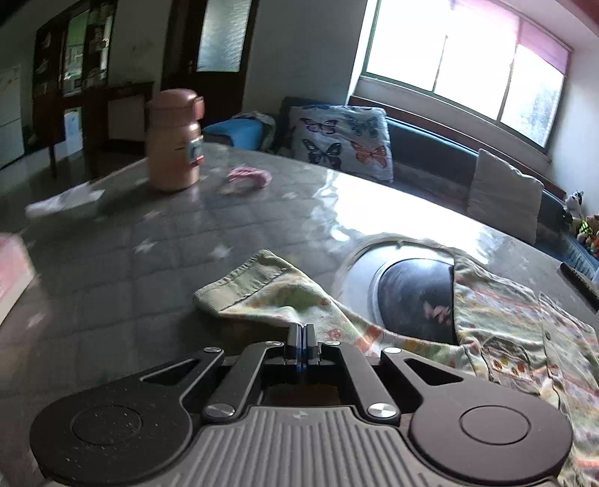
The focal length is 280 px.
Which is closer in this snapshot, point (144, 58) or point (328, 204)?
point (328, 204)

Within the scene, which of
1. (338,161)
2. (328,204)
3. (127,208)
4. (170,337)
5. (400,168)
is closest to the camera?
(170,337)

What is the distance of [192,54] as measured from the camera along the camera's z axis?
1.885 metres

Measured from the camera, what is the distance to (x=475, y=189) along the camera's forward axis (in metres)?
1.560

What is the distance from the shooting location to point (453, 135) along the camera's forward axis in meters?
1.806

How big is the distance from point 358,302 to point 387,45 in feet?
8.909

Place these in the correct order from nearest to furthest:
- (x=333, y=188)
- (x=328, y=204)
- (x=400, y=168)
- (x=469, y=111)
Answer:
(x=328, y=204) < (x=333, y=188) < (x=400, y=168) < (x=469, y=111)

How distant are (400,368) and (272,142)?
170.8 centimetres

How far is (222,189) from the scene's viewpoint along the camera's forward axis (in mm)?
415

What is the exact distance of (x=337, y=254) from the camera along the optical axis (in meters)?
0.331

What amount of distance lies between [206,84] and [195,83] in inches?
5.13

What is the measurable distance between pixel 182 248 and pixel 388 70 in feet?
8.745

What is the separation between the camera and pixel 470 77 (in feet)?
5.938

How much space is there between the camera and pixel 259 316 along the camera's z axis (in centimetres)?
19.5

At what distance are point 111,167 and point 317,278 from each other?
260.1 cm

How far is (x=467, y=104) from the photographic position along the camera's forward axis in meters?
1.971

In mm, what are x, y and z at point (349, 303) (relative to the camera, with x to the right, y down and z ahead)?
(47, 39, 269)

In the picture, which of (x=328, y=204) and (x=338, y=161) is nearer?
(x=328, y=204)

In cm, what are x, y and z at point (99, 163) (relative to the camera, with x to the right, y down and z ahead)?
(-198.5, -98.7, 208.1)

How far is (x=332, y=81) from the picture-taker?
1639 millimetres

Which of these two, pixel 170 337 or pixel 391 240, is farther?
pixel 391 240

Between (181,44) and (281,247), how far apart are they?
263.0cm

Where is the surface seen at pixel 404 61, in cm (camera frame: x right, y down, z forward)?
(94.4, -185.9, 195.2)
